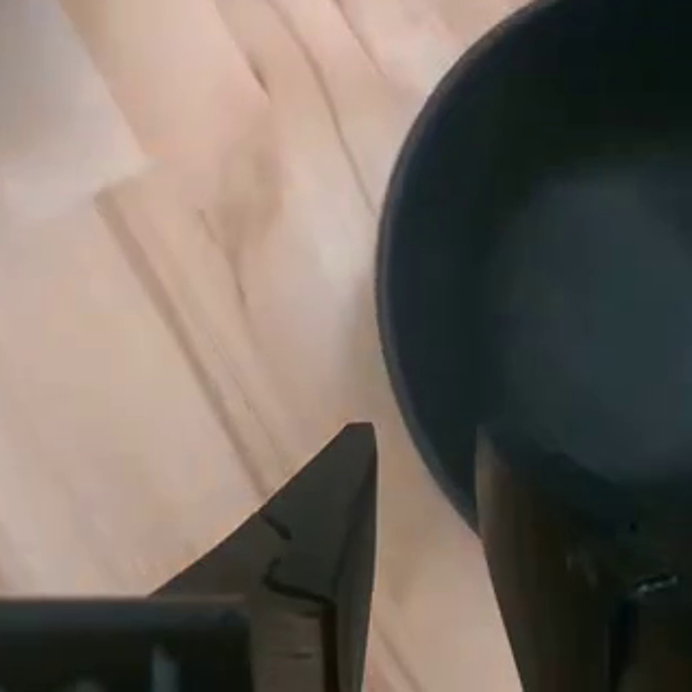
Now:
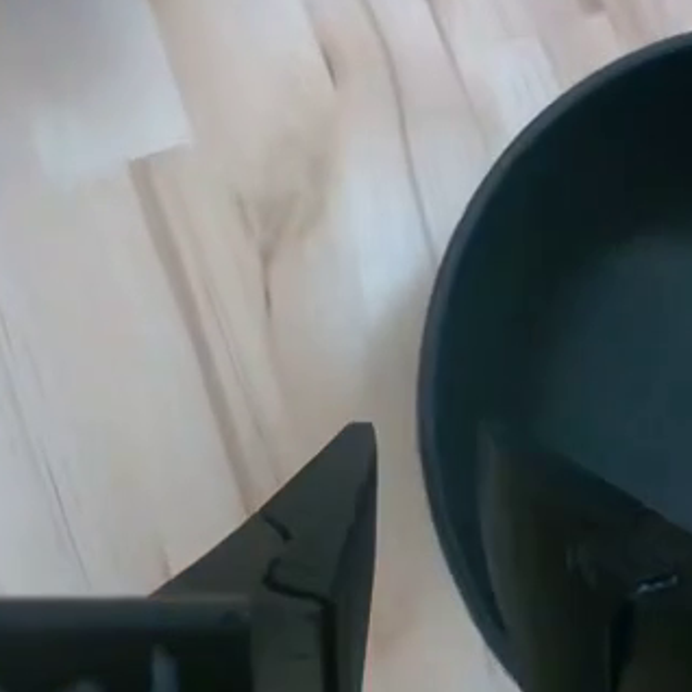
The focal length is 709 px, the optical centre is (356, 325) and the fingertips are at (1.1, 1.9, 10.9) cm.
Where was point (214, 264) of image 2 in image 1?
[186, 272]
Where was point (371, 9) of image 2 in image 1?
[285, 17]
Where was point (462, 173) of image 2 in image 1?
[393, 146]
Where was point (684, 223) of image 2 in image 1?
[600, 158]
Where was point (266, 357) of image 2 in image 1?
[248, 346]
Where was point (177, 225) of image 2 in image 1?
[147, 242]
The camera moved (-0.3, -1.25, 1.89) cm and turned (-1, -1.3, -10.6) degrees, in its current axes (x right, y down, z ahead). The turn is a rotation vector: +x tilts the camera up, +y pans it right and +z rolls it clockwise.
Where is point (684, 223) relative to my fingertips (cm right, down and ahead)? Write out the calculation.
Match in image 1: (600, 158)
Lens distortion: small
Corrected for the turn = (600, 158) rotated by (1, 1.3, 10.6) degrees = (647, 193)
Shift in x = 647 - 684 = -37 px
Pixels from centre = 647 - 356 = 291 px
Depth = (focal length · move right - pixels from centre · move ahead) / shift = (709 · (-0.3) - 291 · 1.89) / (-37) = (-212.7 - 549.99) / (-37) = -762.69 / (-37) = 20.6 cm
Right of the camera = (x - centre x) · depth / focal length = (684 - 356) · 20.6 / 709 = 9.5 cm
Down from the camera = (y - centre y) · depth / focal length = (223 - 325) · 20.6 / 709 = -3.0 cm
Offset = (right, down, depth) - fingertips = (9.5, -3.0, 20.6) - (1.1, 1.9, 10.9) = (8.4, -4.9, 9.7) cm
If I closed now, would that point be between the fingertips? no
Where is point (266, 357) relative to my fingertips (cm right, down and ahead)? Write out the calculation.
Match in image 1: (248, 346)
Lens distortion: small
Corrected for the turn = (248, 346) rotated by (1, 1.3, 10.6) degrees = (263, 315)
Shift in y = 315 - 357 = -42 px
Pixels from centre = 315 - 325 = -10 px
Depth = (focal length · move down - pixels from centre · move ahead) / shift = (709 · (-1.25) - (-10) · 1.89) / (-42) = (-886.25 - (-18.9)) / (-42) = -867.35 / (-42) = 20.7 cm
Right of the camera = (x - centre x) · depth / focal length = (266 - 356) · 20.7 / 709 = -2.6 cm
Down from the camera = (y - centre y) · depth / focal length = (357 - 325) · 20.7 / 709 = 0.9 cm
Offset = (right, down, depth) - fingertips = (-2.6, 0.9, 20.7) - (1.1, 1.9, 10.9) = (-3.7, -1.0, 9.8) cm
If I closed now, would that point be between the fingertips? no
